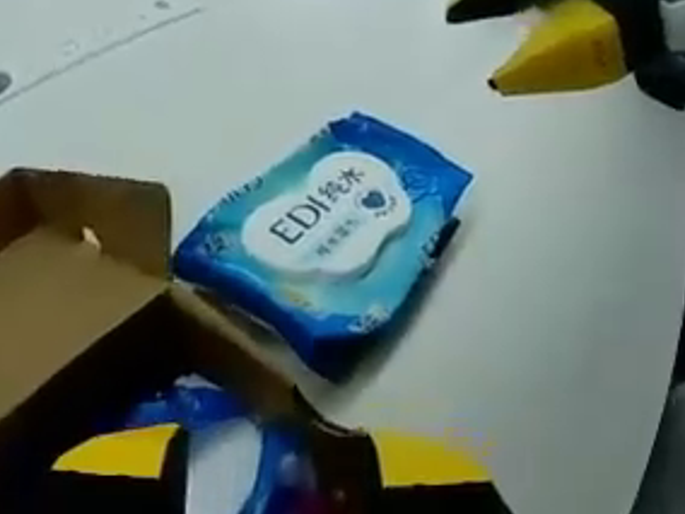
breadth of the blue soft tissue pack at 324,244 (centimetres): 11.4
